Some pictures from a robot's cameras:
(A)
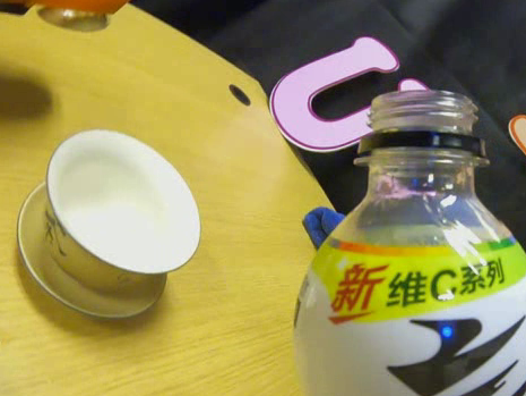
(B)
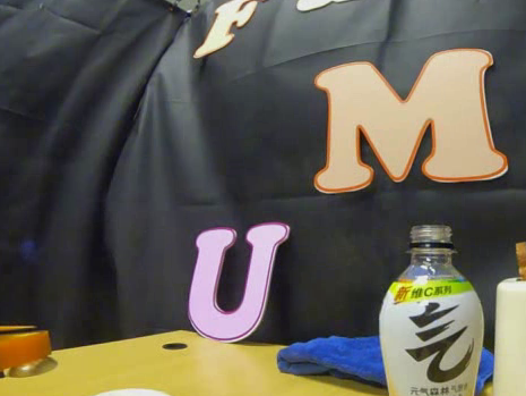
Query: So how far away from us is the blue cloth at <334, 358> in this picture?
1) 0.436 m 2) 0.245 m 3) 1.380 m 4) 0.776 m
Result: 1) 0.436 m
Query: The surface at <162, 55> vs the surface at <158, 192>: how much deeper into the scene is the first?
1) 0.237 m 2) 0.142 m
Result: 1) 0.237 m
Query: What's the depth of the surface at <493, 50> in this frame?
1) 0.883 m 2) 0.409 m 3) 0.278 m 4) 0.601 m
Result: 4) 0.601 m
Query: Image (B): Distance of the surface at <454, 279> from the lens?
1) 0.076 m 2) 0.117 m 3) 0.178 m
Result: 3) 0.178 m
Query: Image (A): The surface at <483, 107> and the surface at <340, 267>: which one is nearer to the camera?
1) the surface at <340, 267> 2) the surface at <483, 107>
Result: 1) the surface at <340, 267>
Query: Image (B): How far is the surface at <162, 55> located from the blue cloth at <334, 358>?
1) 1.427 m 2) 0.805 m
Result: 1) 1.427 m
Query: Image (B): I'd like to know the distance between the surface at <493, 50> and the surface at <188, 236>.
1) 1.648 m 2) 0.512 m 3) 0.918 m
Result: 3) 0.918 m
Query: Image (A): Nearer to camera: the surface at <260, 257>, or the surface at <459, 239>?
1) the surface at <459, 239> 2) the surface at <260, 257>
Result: 1) the surface at <459, 239>
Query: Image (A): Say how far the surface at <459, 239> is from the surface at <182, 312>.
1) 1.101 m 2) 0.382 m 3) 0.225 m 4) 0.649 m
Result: 3) 0.225 m
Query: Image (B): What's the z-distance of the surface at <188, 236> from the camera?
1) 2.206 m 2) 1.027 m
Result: 2) 1.027 m
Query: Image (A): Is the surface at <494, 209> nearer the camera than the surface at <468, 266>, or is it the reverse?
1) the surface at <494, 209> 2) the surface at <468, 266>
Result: 2) the surface at <468, 266>
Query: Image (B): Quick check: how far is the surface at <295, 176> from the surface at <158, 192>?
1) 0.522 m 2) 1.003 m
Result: 1) 0.522 m
